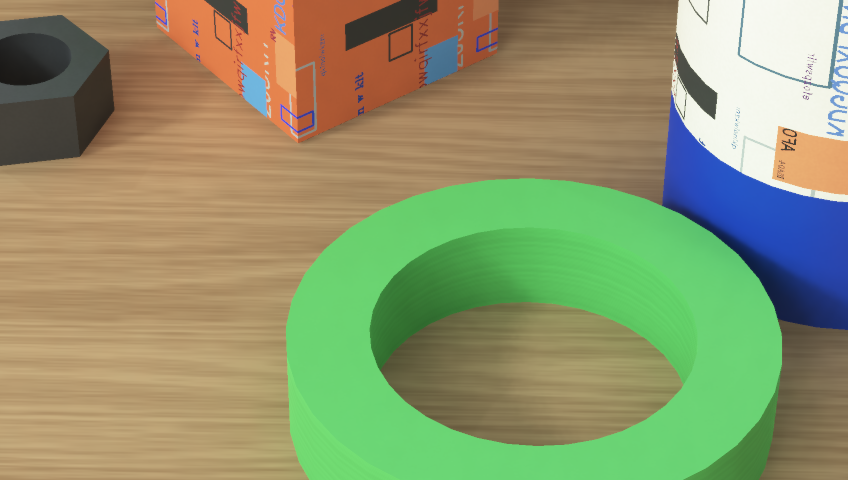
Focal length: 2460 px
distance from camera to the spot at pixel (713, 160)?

60 centimeters or so.

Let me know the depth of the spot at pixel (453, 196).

Approximately 61 centimeters.

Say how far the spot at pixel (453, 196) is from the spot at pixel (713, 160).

It comes to 6 centimeters.

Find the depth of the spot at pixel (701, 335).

The depth is 57 centimeters.

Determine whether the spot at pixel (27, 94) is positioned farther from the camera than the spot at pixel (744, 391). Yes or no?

yes

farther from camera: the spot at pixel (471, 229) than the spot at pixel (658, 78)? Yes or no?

no

